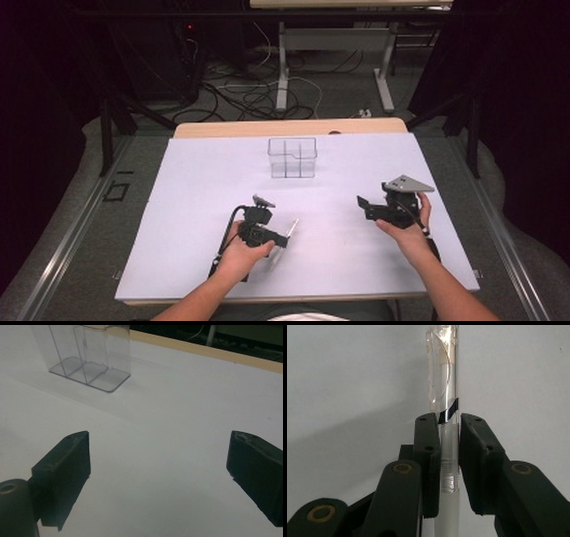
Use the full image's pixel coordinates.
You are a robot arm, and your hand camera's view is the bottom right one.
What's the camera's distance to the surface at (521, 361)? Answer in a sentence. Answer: The image puts the surface at (521, 361) at a depth of 7.0 in.
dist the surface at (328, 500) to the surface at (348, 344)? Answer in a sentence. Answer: Taking depth into account, the surface at (328, 500) and the surface at (348, 344) are 3.6 in apart.
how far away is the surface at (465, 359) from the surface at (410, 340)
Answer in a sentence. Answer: From the surface at (410, 340) to the surface at (465, 359) it is 1.6 in.
